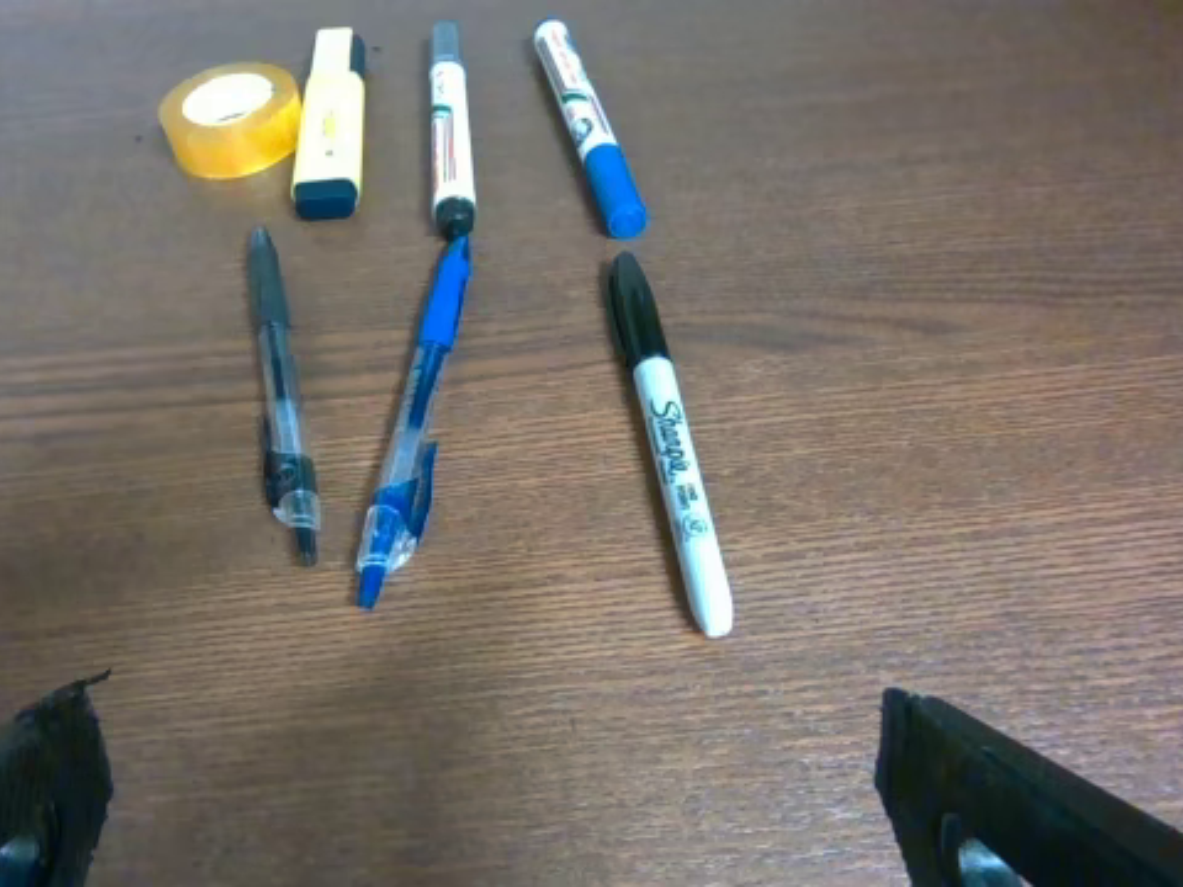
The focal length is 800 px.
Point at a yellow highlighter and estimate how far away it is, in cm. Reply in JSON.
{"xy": [324, 193], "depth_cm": 29.9}
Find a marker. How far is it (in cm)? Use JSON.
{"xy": [632, 299], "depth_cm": 26.2}
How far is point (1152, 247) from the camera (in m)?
0.283
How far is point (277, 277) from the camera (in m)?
0.281
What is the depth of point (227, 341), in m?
0.272
